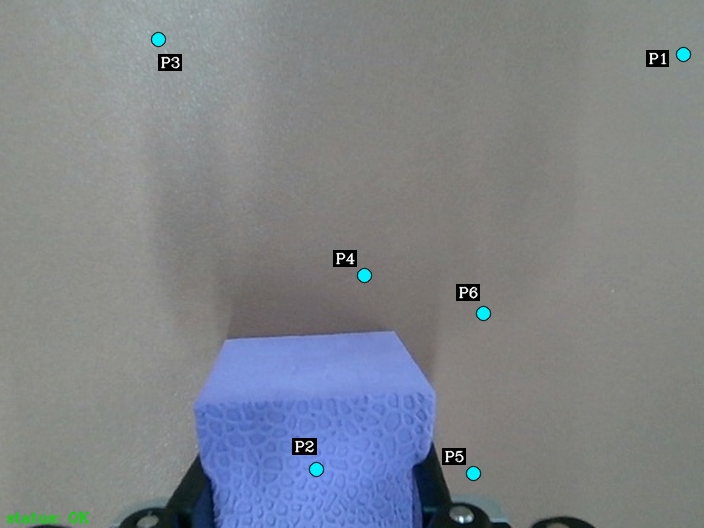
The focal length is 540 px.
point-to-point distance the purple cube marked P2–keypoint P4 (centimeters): 7.7
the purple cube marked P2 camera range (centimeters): 13.1
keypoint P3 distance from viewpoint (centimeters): 17.4
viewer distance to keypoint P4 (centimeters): 19.0
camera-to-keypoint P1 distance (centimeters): 19.1
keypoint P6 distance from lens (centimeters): 19.7
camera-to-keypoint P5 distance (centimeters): 20.4
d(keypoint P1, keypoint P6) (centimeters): 11.7
